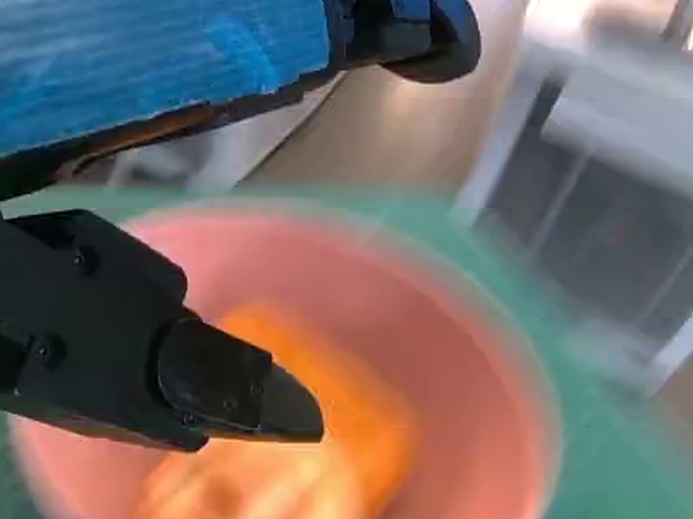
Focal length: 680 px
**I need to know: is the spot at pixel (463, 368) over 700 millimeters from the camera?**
no

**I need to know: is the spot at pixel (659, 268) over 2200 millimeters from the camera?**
no

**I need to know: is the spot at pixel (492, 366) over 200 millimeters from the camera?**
yes

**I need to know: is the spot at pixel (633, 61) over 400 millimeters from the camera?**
yes

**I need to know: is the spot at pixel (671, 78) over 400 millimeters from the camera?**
yes

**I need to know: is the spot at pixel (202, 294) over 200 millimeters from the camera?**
yes

